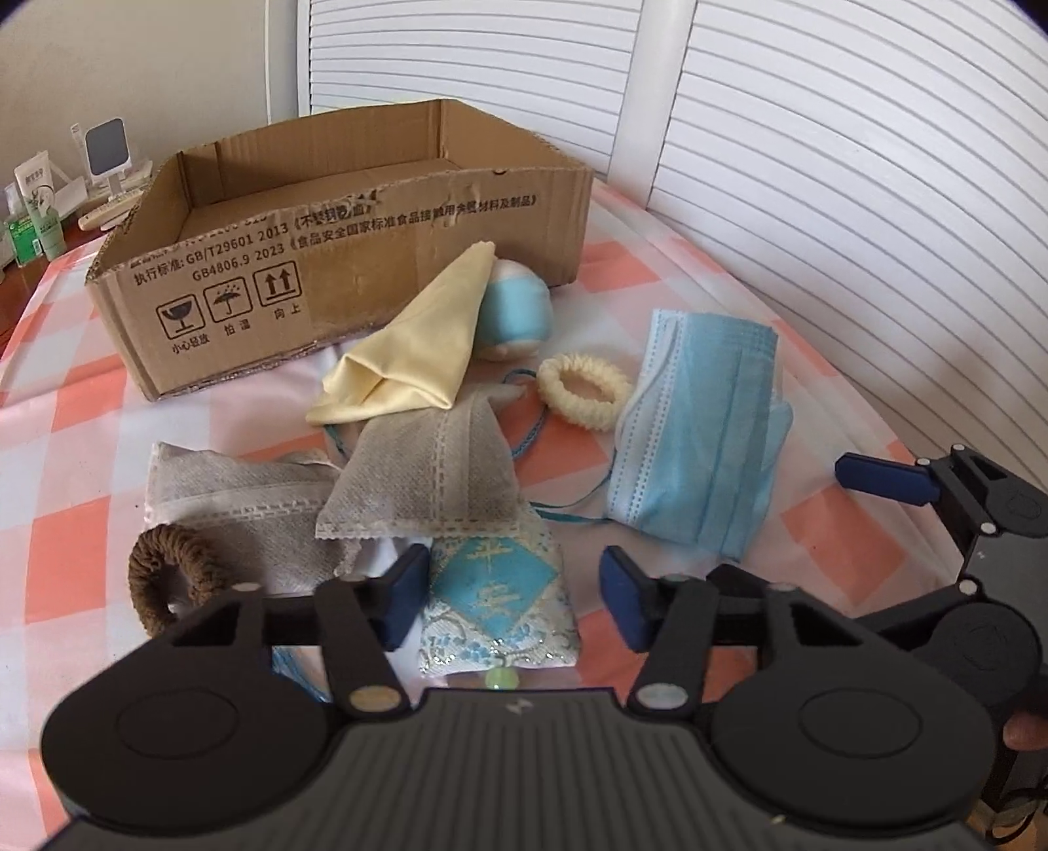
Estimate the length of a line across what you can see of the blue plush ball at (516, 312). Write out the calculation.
Real size ≈ 4.4 cm
Edge pixels: (508, 360), (525, 266)
Size in pixels = √((525 − 508)² + (360 − 266)²) = 96 px
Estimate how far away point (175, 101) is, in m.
0.55
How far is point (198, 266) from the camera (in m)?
0.16
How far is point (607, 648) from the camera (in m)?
0.15
